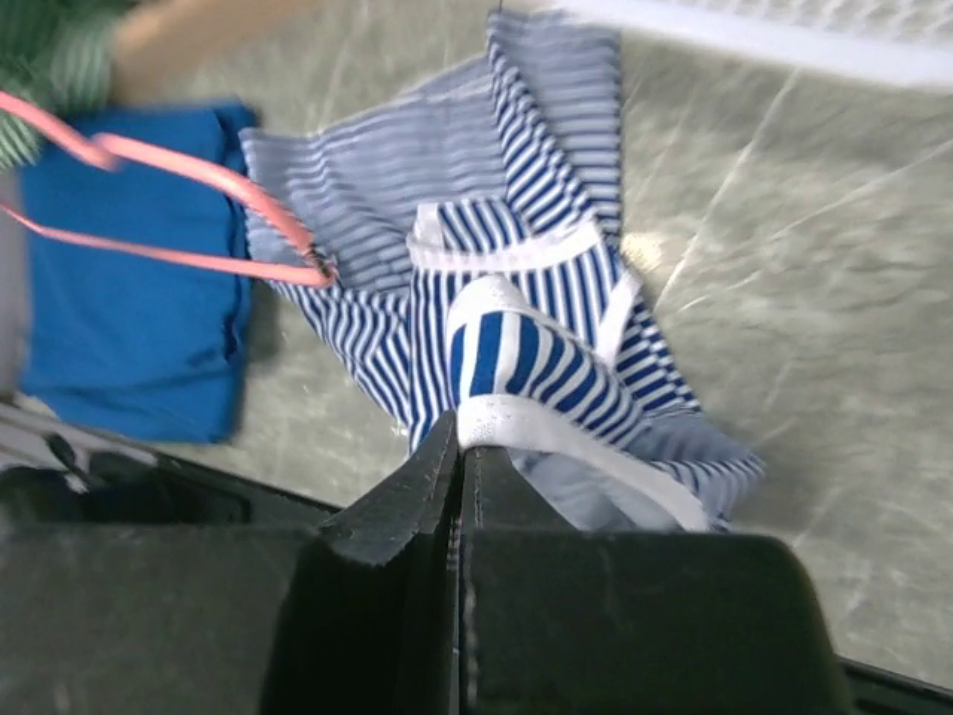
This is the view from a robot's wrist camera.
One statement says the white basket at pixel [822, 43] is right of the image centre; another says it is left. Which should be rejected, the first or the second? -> The second.
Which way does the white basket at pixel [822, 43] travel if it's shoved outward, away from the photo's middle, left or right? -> Right.
